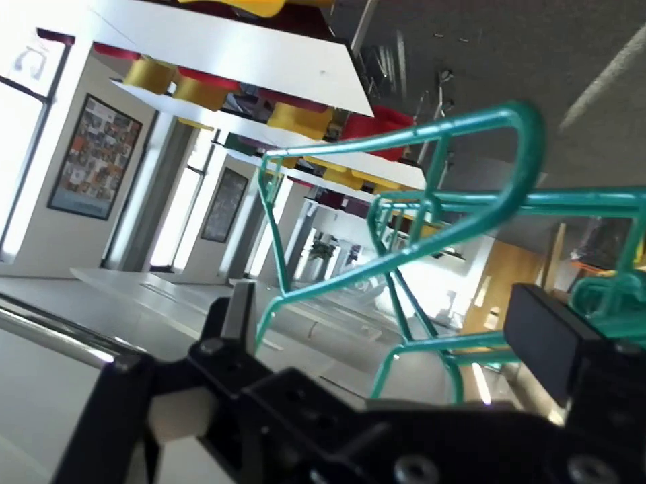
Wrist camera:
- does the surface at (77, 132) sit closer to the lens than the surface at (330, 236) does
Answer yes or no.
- yes
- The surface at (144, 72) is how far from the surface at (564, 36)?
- 3.11 metres
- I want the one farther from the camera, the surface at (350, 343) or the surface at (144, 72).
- the surface at (350, 343)
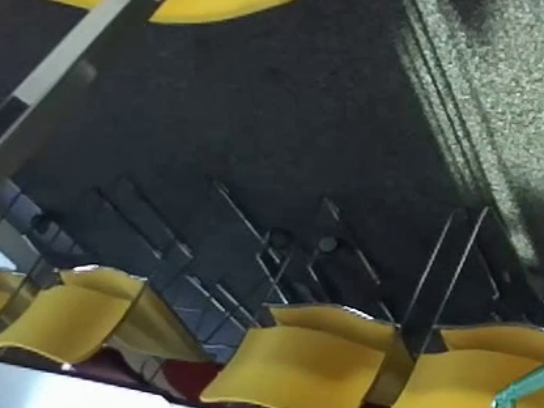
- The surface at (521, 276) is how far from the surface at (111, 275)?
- 1.32 metres
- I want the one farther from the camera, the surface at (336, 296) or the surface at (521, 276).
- the surface at (336, 296)
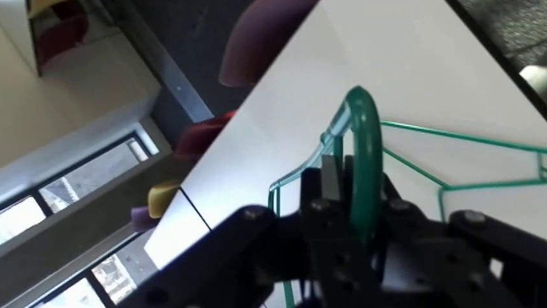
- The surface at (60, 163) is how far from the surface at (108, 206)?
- 0.54 metres
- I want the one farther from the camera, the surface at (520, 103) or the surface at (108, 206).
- the surface at (108, 206)
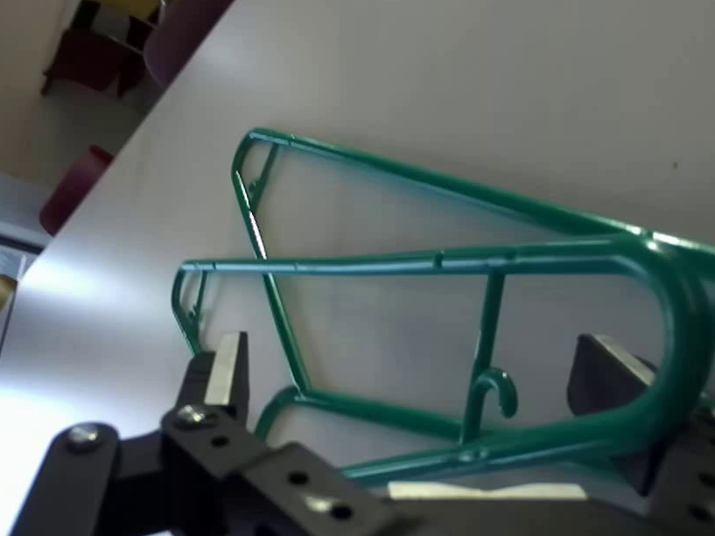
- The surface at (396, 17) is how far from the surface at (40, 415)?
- 0.75 metres
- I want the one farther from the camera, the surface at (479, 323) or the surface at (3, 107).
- the surface at (3, 107)
